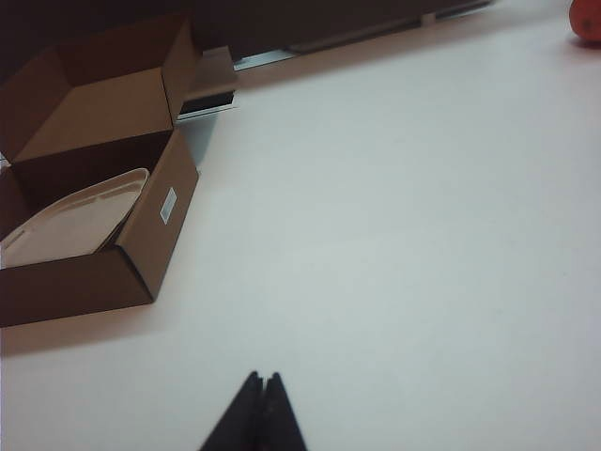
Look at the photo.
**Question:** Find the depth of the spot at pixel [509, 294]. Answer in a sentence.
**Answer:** The image puts the spot at pixel [509, 294] at a depth of 27.4 cm.

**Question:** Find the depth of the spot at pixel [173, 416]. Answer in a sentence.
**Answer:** The image puts the spot at pixel [173, 416] at a depth of 26.0 cm.

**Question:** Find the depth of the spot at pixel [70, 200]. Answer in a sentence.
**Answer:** The image puts the spot at pixel [70, 200] at a depth of 45.7 cm.

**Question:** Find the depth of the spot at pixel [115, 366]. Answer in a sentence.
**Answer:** The image puts the spot at pixel [115, 366] at a depth of 30.0 cm.

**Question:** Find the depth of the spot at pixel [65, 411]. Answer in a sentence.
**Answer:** The image puts the spot at pixel [65, 411] at a depth of 28.1 cm.

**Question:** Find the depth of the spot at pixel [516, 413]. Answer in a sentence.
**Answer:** The image puts the spot at pixel [516, 413] at a depth of 21.9 cm.

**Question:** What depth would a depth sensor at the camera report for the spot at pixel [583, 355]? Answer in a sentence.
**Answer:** The spot at pixel [583, 355] has a depth from the camera of 23.4 cm.

